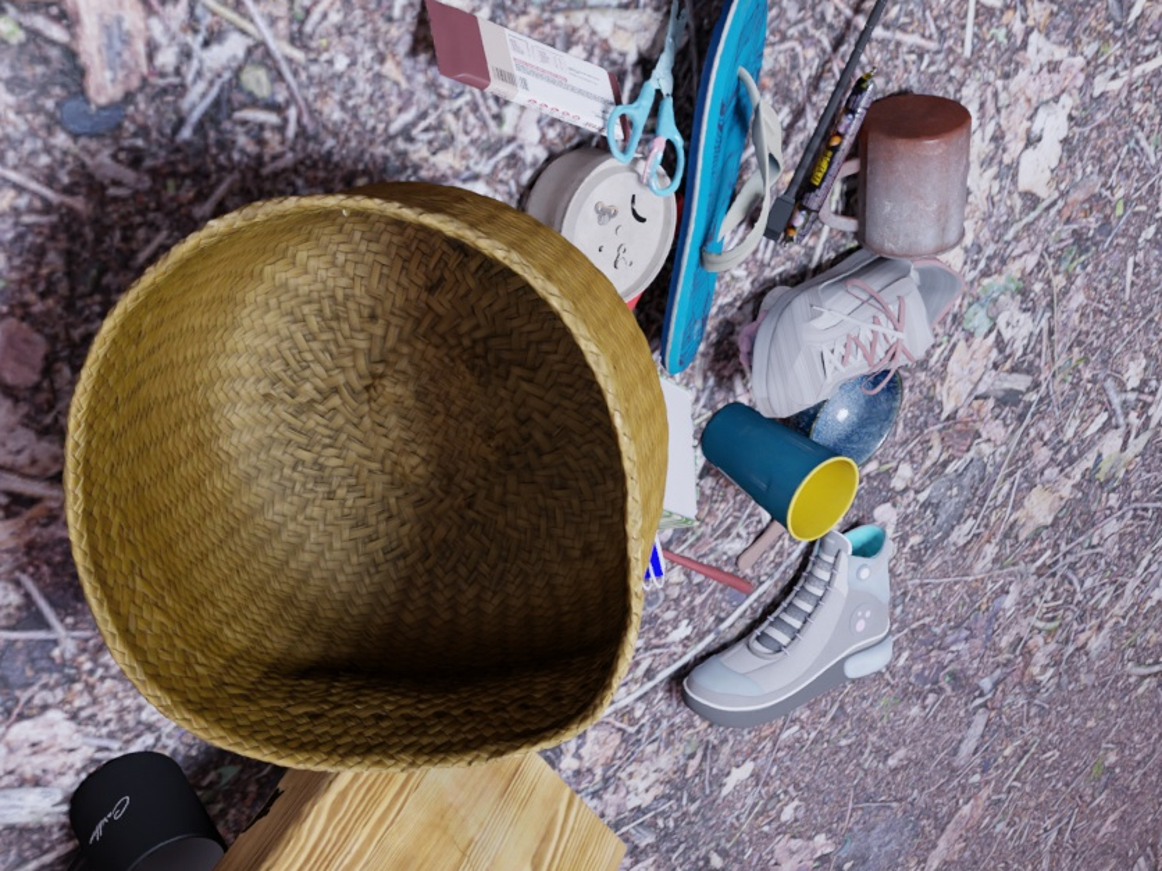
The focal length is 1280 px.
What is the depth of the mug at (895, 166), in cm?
102.1
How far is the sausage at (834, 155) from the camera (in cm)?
99.3
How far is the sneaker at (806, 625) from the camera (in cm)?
124.4
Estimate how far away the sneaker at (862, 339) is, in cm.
102.6
